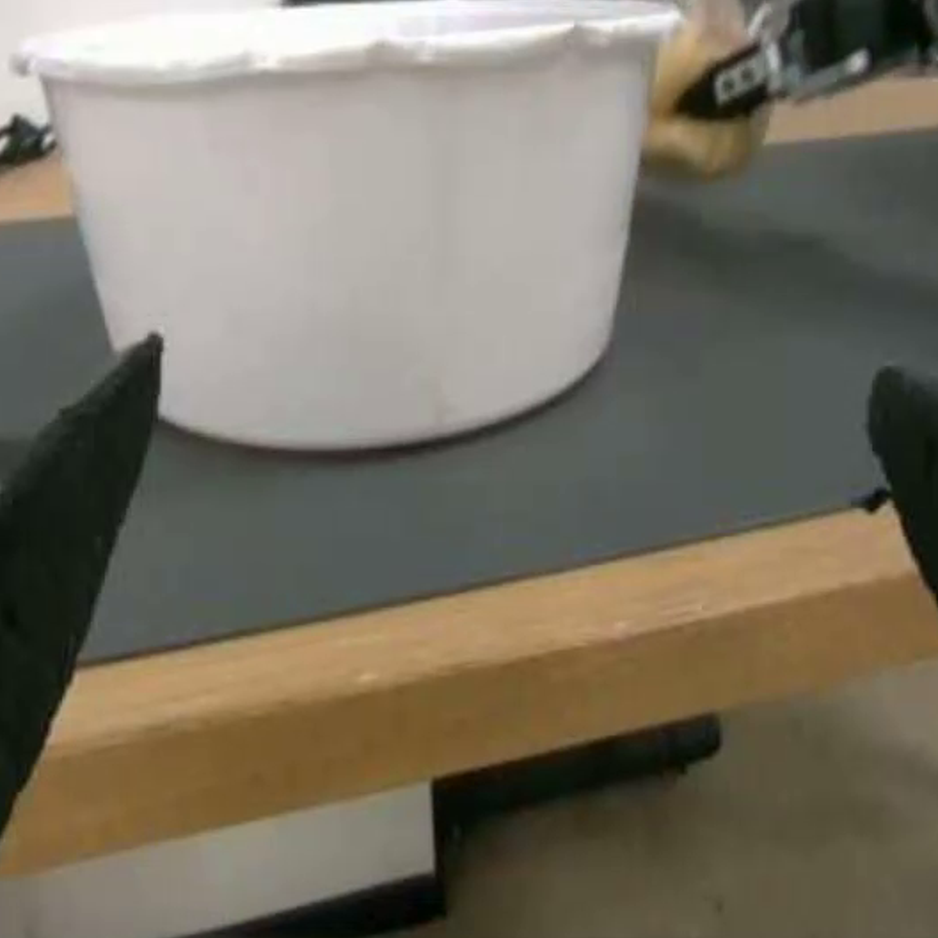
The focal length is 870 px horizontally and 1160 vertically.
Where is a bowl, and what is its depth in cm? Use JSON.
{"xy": [349, 221], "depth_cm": 23.9}
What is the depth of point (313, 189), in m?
0.235
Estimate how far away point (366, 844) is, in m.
1.039
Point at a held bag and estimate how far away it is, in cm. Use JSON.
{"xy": [706, 146], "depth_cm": 43.5}
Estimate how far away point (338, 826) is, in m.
1.029
